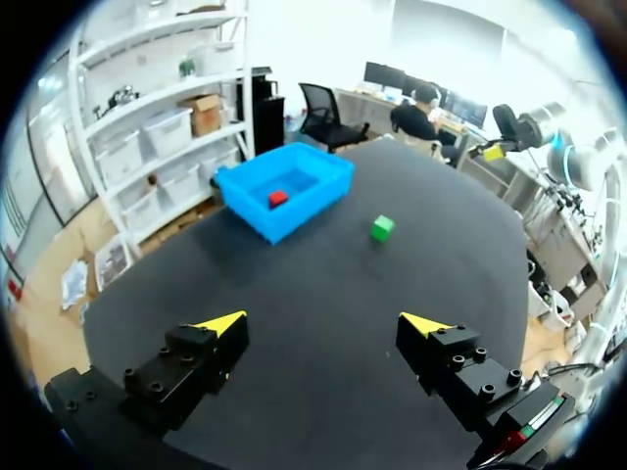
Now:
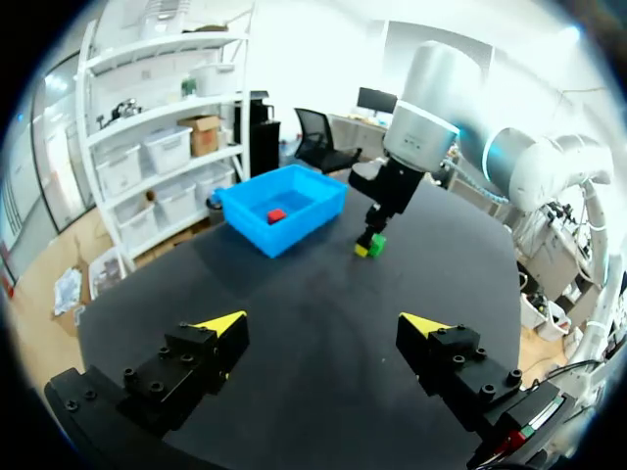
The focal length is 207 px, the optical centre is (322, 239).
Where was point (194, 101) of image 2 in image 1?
[193, 81]
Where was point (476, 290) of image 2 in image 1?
[484, 280]
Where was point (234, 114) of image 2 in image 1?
[236, 91]
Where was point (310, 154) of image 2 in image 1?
[315, 129]
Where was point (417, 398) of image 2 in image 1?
[418, 396]
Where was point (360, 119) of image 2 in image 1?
[367, 94]
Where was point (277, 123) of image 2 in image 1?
[281, 99]
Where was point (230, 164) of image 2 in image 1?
[234, 141]
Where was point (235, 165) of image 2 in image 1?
[239, 143]
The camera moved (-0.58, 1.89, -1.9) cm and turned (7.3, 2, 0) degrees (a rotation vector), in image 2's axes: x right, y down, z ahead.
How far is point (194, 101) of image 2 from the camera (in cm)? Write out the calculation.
Match in image 1: (193, 81)
Lens distortion: too large to triangulate
Depth ≈ 87.5 cm
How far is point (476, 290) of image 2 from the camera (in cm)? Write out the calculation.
Match in image 1: (484, 280)
Lens distortion: too large to triangulate
Depth ≈ 34.9 cm
